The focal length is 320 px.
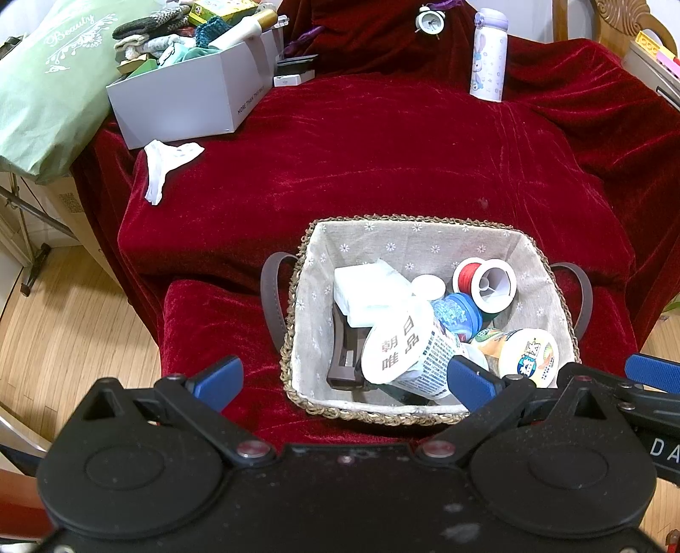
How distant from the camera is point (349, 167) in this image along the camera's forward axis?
0.358 metres

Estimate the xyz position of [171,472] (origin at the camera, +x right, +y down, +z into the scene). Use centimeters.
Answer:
(-3.3, 3.5, 4.5)

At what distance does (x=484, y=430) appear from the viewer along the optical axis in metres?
0.062

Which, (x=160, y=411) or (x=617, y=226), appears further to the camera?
(x=617, y=226)

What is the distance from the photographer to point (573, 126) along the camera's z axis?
1.271 ft

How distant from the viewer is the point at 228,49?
307mm

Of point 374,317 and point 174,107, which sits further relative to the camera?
point 174,107

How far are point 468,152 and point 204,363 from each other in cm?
40.6

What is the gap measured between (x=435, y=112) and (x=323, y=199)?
277 millimetres

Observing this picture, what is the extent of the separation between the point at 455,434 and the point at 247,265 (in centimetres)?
31.0

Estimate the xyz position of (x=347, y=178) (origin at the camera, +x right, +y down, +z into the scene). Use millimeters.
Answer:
(-1, -116, 343)

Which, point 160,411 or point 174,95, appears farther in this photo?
point 174,95

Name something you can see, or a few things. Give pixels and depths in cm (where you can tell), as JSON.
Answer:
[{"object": "blue jar", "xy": [457, 312], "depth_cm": 28.6}, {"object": "white cloth scrap", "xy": [163, 159], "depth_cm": 34.6}, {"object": "woven basket", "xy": [297, 323], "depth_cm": 23.9}, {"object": "red thread spool", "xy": [485, 280]}, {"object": "white packet", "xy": [365, 287], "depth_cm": 28.1}, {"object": "white patterned bottle", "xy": [488, 55], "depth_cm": 42.8}]

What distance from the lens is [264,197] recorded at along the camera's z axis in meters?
0.332

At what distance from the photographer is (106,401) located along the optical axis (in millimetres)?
66

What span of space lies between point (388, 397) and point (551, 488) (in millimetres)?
257

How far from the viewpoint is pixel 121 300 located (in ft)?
2.966

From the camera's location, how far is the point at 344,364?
281mm
